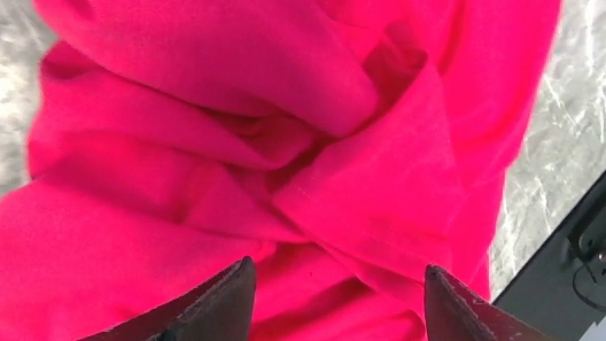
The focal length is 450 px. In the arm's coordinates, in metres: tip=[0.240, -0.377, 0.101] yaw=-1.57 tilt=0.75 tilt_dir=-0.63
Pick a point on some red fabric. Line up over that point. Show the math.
Red fabric: pixel (303, 107)
Spot straight below the gripper: (278, 223)
Error right in the image: about 0.007 m
Error up in the image: about 0.051 m
Image right, in the arm's axes = (cos(yaw), sin(yaw)) = (cos(-1.57), sin(-1.57)) = (0.001, -1.000)
Image up, in the arm's axes = (-sin(yaw), cos(yaw)) = (1.000, 0.001)
Move = error right * image right + error up * image up = 0.007 * (0.001, -1.000) + 0.051 * (1.000, 0.001) = (0.051, -0.007) m
Target = tip + move = (0.240, -0.377) + (0.051, -0.007) = (0.291, -0.384) m
Distance to move = sqrt(0.051^2 + (-0.007)^2) = 0.051 m
Lined up already (within 0.02 m)? 0.051 >= 0.02, so no
